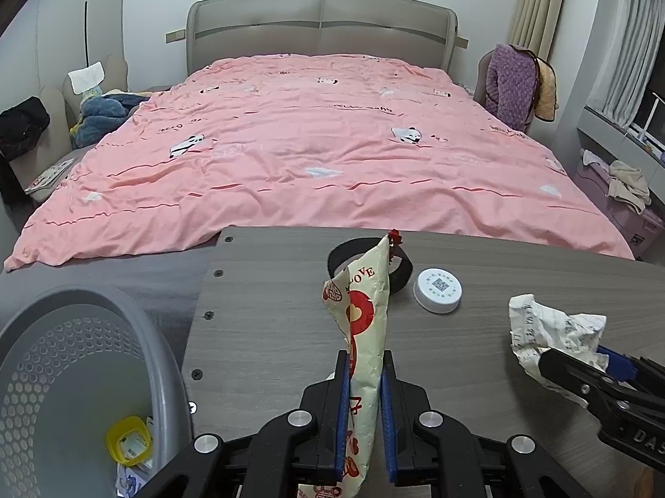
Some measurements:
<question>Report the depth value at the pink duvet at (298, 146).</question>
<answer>58.5 cm</answer>
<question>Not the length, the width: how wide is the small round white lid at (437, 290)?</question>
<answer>3.8 cm</answer>
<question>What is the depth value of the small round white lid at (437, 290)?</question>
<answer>23.1 cm</answer>
